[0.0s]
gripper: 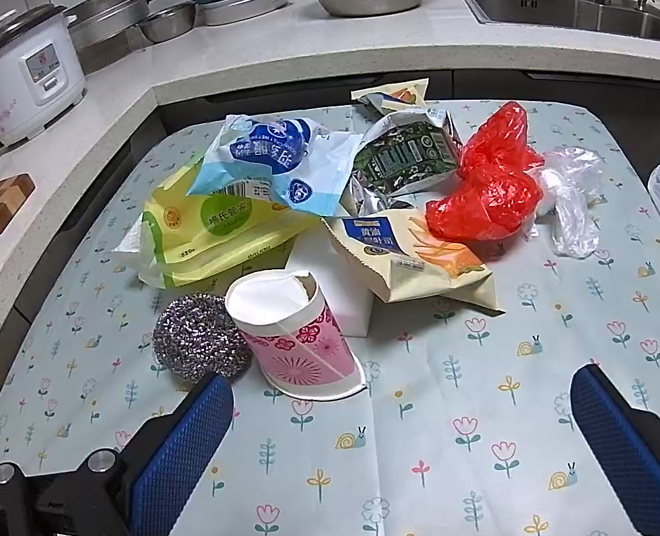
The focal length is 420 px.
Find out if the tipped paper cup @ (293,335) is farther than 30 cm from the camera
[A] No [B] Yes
[A] No
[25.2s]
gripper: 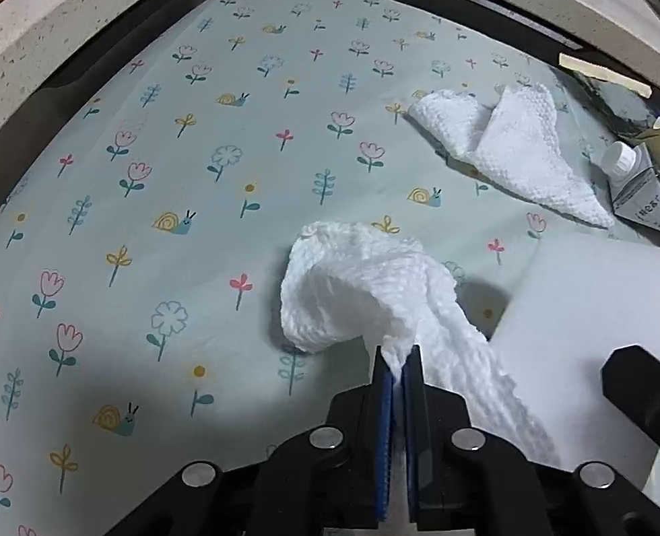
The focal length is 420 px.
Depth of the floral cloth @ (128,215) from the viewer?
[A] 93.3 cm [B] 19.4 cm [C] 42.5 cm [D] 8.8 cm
[B] 19.4 cm
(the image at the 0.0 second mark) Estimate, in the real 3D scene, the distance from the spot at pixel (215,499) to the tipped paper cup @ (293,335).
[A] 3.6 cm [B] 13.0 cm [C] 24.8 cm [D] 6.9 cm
[B] 13.0 cm
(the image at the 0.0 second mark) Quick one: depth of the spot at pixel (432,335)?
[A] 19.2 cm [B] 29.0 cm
[B] 29.0 cm
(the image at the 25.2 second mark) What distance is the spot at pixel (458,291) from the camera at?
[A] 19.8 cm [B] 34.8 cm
[A] 19.8 cm
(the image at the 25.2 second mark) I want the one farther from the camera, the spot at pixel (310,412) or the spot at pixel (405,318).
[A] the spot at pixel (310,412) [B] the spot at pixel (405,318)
[A] the spot at pixel (310,412)
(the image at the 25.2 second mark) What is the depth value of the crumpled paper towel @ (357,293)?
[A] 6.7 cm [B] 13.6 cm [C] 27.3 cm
[B] 13.6 cm
